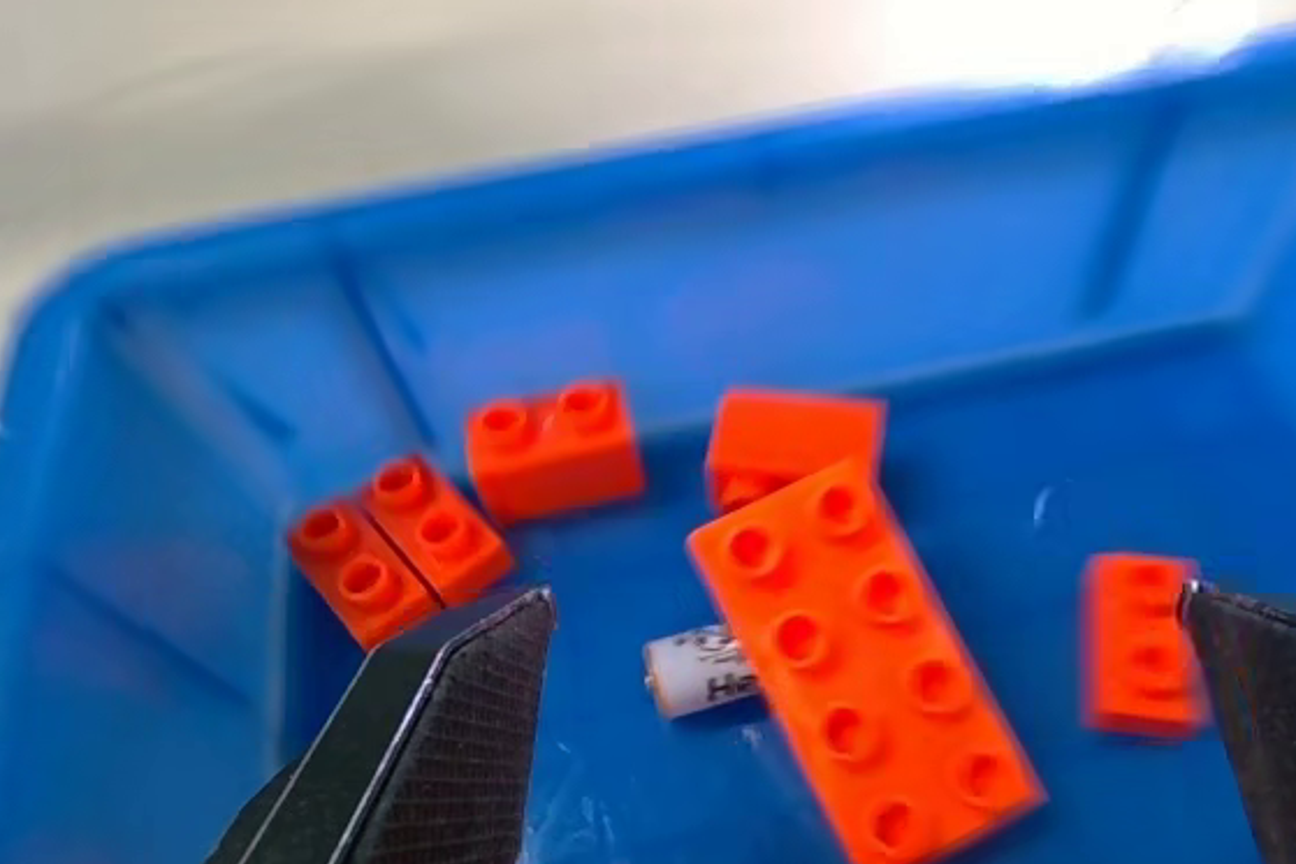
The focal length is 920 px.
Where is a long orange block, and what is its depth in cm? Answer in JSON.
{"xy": [868, 668], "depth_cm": 15.0}
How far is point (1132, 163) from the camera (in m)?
0.166
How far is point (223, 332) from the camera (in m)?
0.159
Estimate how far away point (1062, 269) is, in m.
0.184
